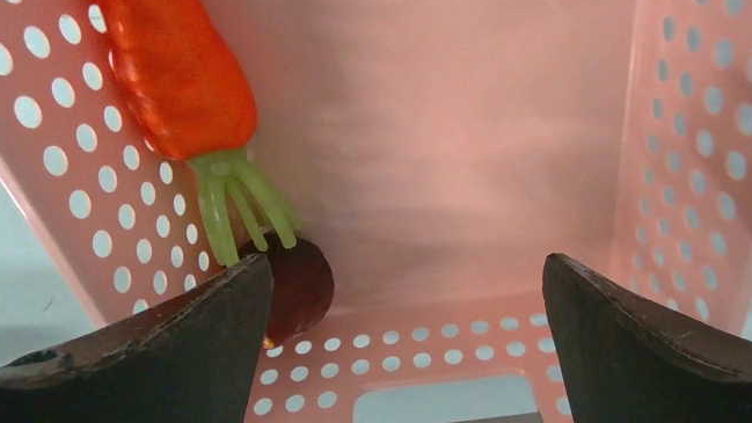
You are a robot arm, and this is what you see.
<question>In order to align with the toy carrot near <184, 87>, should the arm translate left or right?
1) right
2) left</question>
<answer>2)</answer>
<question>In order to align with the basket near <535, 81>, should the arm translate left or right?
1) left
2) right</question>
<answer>2)</answer>
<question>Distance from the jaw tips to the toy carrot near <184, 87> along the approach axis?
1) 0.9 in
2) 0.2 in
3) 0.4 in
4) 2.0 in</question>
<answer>4)</answer>
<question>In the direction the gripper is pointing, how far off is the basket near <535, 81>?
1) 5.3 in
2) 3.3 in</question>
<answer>2)</answer>
